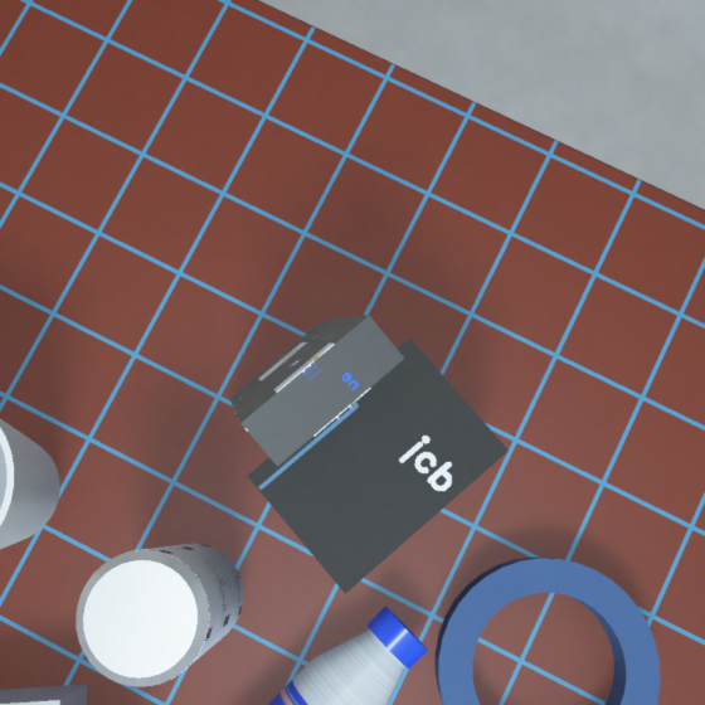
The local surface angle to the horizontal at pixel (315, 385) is 13 degrees.
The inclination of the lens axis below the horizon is 81 degrees.
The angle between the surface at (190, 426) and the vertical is 90 degrees.
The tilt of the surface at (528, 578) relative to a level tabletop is 0 degrees.
